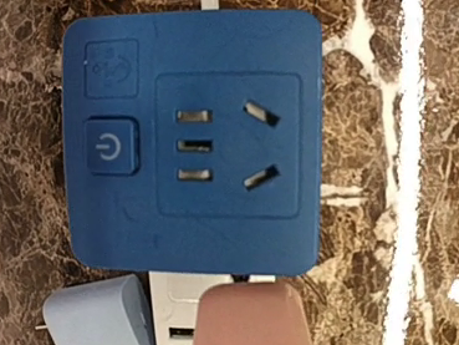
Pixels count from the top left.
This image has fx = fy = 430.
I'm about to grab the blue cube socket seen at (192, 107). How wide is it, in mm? 57 millimeters
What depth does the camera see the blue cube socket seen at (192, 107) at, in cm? 8.9 centimeters
